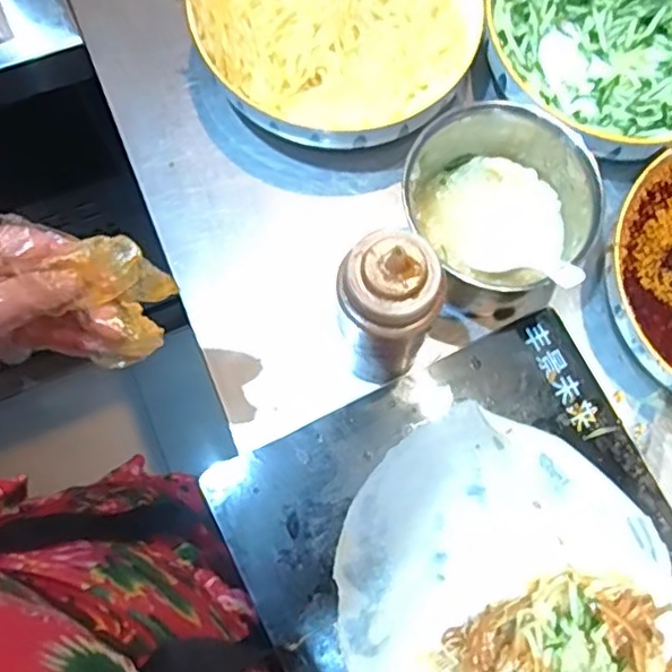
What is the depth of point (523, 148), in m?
0.49
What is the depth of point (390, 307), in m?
0.43
